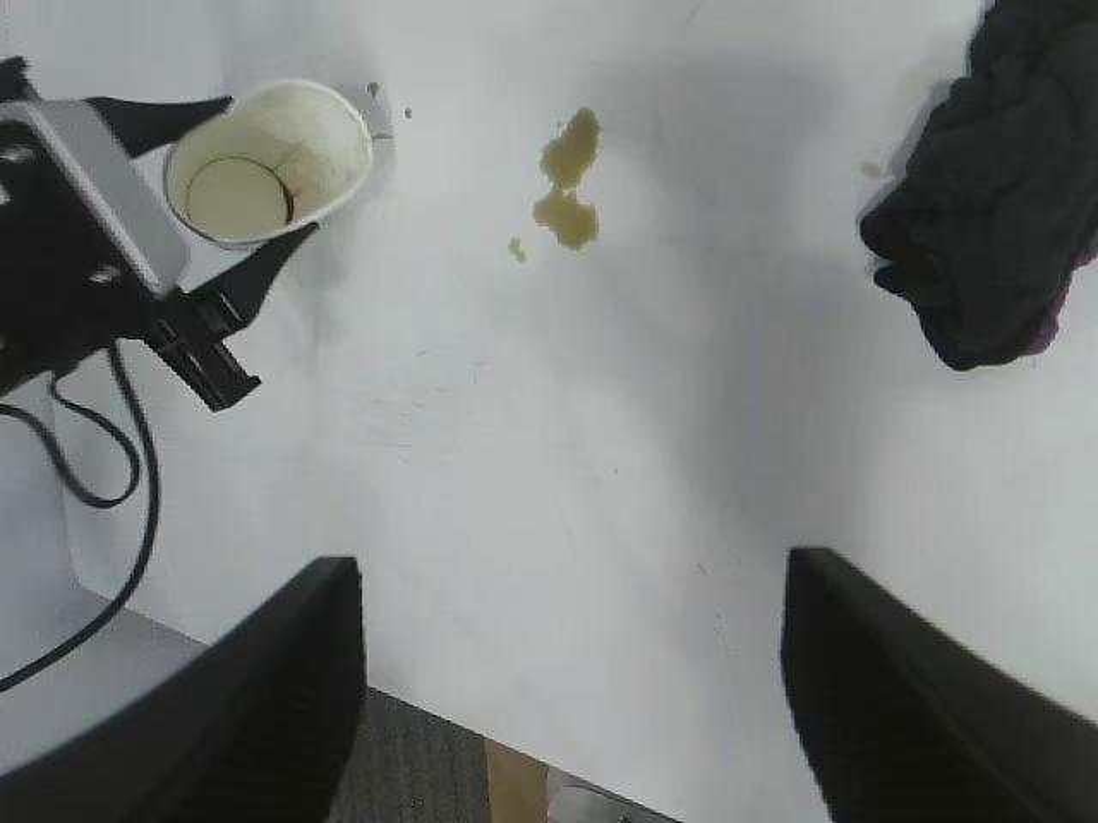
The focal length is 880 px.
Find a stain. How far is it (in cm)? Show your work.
Position in the image: (570, 155)
Opposite edges: (565, 245), (569, 122)
Span in pixels = sqrt((569 - 565)^2 + (245 - 122)^2) = 123 px
True span: about 5.5 cm
Distance = focal length * true span / span in pixels = 880 * 5.5 / 123 = 39.3 cm
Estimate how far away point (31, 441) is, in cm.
76.2
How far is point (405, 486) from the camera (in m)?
0.493
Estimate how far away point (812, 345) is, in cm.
34.0
